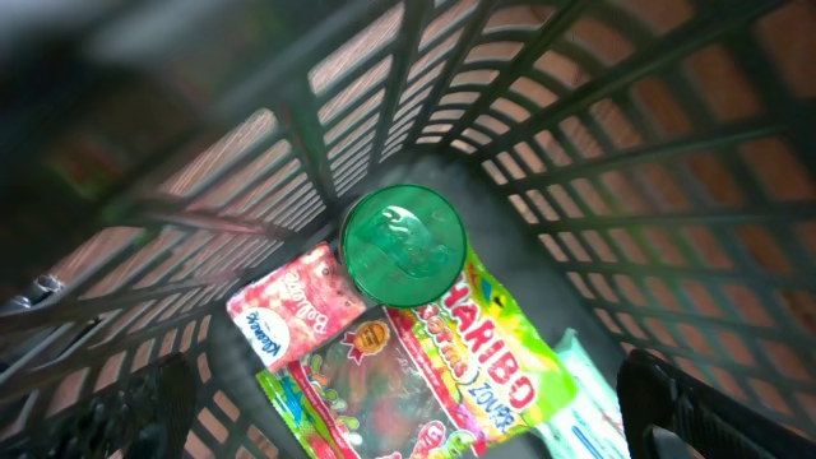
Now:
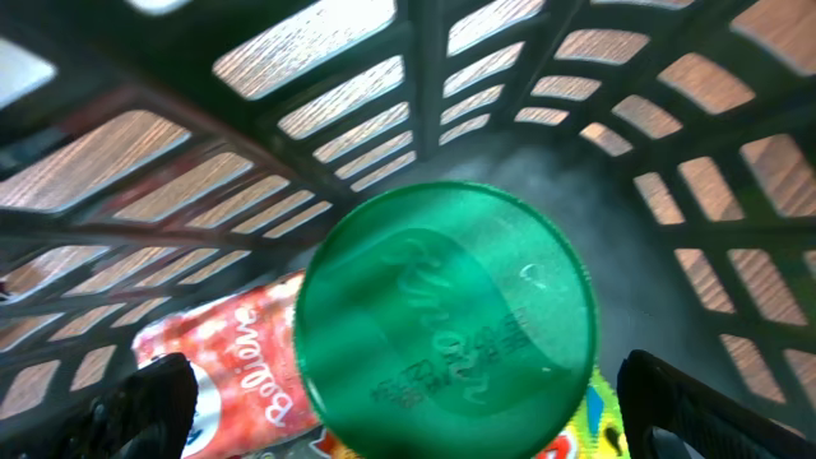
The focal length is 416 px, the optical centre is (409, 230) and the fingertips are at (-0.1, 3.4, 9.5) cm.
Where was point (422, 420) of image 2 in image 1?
[403, 284]
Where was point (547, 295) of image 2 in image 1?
[443, 222]
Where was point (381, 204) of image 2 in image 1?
[371, 198]
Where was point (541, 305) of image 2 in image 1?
[442, 227]
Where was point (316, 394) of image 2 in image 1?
[360, 283]
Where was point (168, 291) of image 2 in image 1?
[239, 273]
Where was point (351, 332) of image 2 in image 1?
[368, 254]
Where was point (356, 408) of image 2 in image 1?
[377, 285]
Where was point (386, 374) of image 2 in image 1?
[386, 268]
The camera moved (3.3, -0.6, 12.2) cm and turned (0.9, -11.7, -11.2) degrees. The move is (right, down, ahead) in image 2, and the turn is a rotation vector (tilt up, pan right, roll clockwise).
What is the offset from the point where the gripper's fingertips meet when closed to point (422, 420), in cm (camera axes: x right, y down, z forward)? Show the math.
Same point in image 1: (403, 284)
Lens distortion: small
Corrected for the turn = (403, 284) rotated by (-0.9, 11.7, 11.2) degrees = (477, 298)
Parallax in y = 298 - 420 = -122 px
Pixels from centre = 298 - 230 = 68 px
Depth = (focal length × move down - pixels from centre × move ahead) / parallax = (416 × (-0.6) - 68 × 12.2) / (-122) = (-249.6 - 829.6) / (-122) = -1079.2 / (-122) = 8.8 cm
Right of the camera = (x - centre x) × depth / focal length = (422 - 409) × 8.8 / 416 = 0.3 cm
Down from the camera = (y - centre y) × depth / focal length = (420 - 230) × 8.8 / 416 = 4.0 cm
Offset = (right, down, depth) - fingertips = (0.3, 4.0, 8.8) - (-0.1, 3.4, 9.5) = (0.4, 0.6, -0.7) cm
Would the fingertips close on that exact spot? yes
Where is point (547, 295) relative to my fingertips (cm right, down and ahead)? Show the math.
Same point in image 1: (443, 222)
Lens distortion: small
Corrected for the turn = (443, 222) rotated by (-0.9, 11.7, 11.2) degrees = (531, 244)
Parallax in y = 244 - 295 = -51 px
Pixels from centre = 244 - 230 = 14 px
Depth = (focal length × move down - pixels from centre × move ahead) / parallax = (416 × (-0.6) - 14 × 12.2) / (-51) = (-249.6 - 170.8) / (-51) = -420.4 / (-51) = 8.2 cm
Right of the camera = (x - centre x) × depth / focal length = (547 - 409) × 8.2 / 416 = 2.7 cm
Down from the camera = (y - centre y) × depth / focal length = (295 - 230) × 8.2 / 416 = 1.3 cm
Offset = (right, down, depth) - fingertips = (2.7, 1.3, 8.2) - (-0.1, 3.4, 9.5) = (2.8, -2.1, -1.3) cm
Would the fingertips close on that exact spot? no
